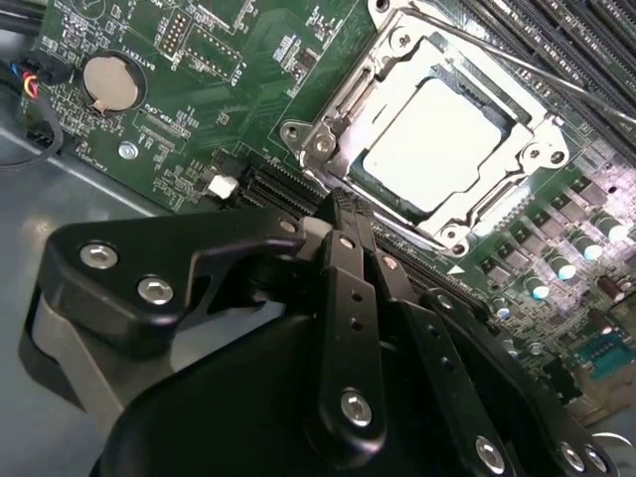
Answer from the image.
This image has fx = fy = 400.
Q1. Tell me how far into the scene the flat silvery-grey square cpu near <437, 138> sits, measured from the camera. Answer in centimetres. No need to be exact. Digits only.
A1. 15

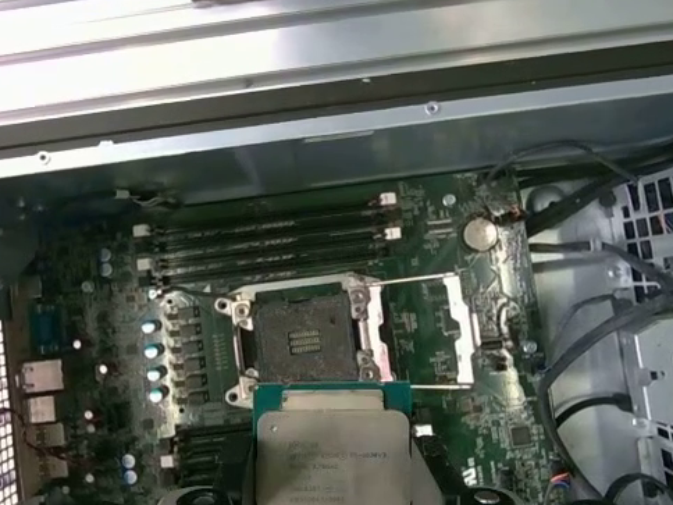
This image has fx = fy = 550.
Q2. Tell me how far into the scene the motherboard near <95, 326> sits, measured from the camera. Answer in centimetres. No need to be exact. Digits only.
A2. 33

